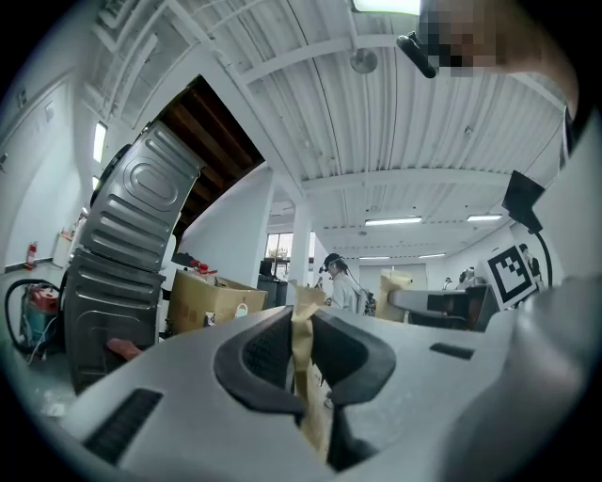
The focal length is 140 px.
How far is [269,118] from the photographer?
1211 millimetres

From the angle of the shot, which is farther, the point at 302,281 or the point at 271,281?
the point at 302,281

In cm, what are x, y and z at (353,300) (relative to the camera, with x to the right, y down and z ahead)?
(45.0, 53.1, 113.2)

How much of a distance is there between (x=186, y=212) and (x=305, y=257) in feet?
6.395

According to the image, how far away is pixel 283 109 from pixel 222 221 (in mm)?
1555

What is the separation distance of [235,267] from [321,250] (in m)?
3.622

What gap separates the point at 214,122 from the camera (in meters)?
1.098

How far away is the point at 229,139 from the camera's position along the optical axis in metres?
1.322

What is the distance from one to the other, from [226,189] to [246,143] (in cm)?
66.7

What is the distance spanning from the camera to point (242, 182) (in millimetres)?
1902

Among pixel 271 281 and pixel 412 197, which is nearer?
pixel 271 281

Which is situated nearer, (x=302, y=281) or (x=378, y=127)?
(x=378, y=127)

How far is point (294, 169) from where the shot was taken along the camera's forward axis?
73.82 inches

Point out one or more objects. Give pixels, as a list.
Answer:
- flat tan strip [308,377]

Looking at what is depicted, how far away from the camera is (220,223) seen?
177.6 cm

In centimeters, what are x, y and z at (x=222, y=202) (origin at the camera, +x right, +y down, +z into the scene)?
(-117.7, -54.9, 193.2)

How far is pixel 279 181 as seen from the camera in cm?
195.7

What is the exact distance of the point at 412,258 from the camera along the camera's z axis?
3.987 metres
